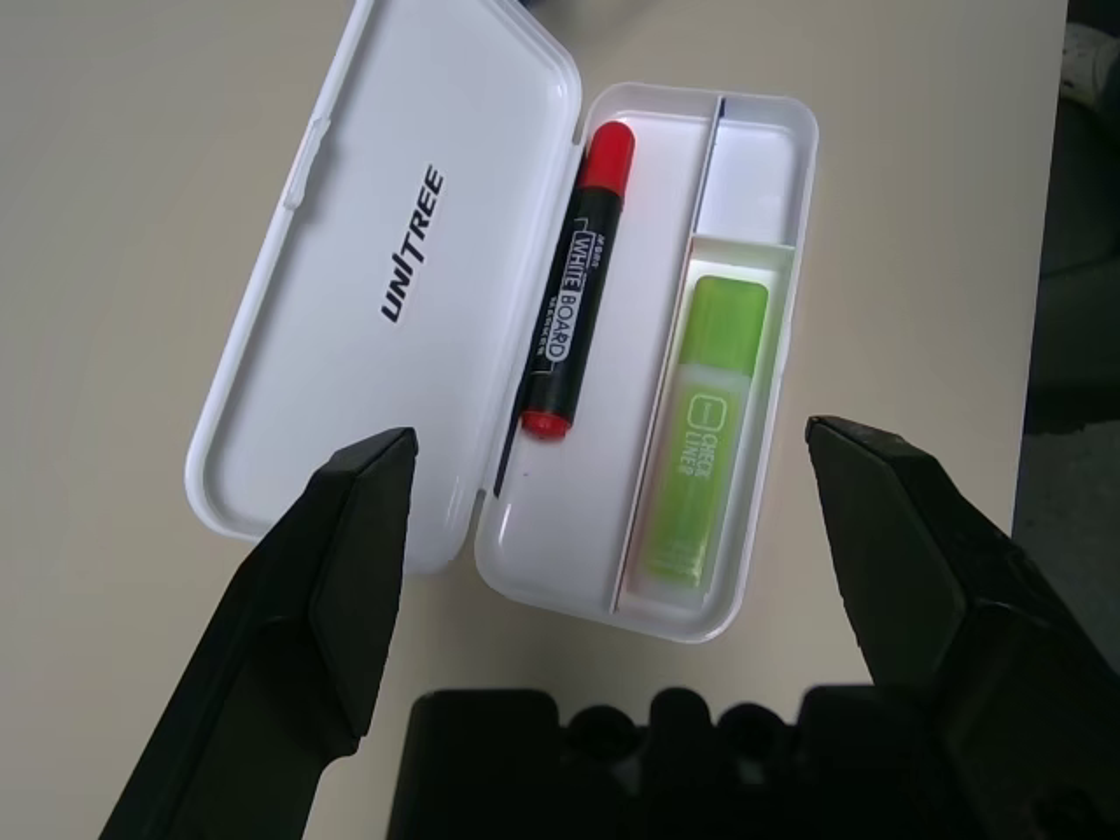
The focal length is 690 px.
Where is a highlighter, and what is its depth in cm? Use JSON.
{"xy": [690, 471], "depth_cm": 22.1}
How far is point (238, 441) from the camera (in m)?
0.177
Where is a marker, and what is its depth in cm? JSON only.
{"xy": [573, 293], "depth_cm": 24.0}
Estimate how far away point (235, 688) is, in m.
0.069
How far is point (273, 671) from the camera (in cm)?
7.5
